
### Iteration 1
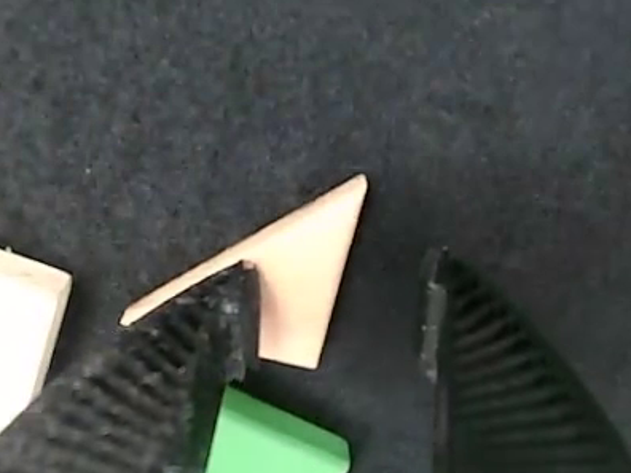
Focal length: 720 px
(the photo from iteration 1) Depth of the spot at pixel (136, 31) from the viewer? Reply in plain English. Around 0.105 m.

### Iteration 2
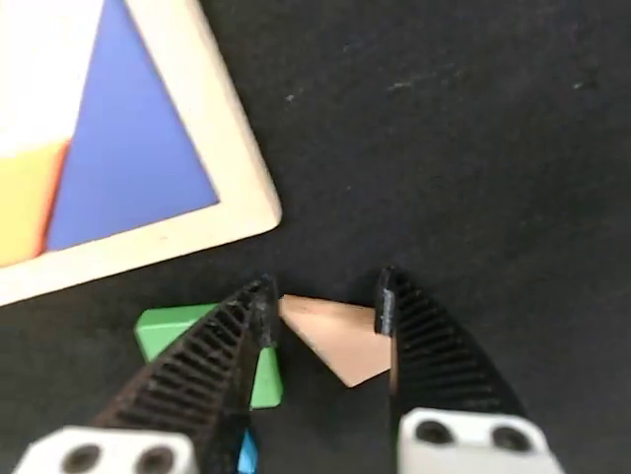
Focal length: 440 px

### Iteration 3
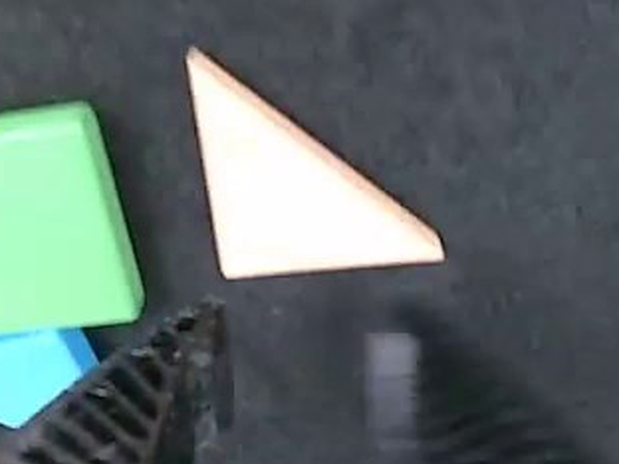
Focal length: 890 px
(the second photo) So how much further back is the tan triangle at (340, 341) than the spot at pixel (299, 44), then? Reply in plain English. 0.034 m more distance.
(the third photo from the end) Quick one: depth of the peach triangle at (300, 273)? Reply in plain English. Maybe 0.120 m.
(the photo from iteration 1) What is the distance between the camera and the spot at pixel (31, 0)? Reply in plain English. Approximately 0.103 m.
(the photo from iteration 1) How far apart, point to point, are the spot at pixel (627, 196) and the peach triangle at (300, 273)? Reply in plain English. ~0.054 m
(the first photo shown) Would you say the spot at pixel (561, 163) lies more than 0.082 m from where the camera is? Yes
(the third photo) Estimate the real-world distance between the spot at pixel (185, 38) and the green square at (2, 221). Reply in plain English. They're about 0.040 m apart.
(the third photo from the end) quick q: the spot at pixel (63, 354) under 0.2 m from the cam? Yes
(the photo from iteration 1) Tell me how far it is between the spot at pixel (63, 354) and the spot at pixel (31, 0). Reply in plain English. Approximately 0.060 m.
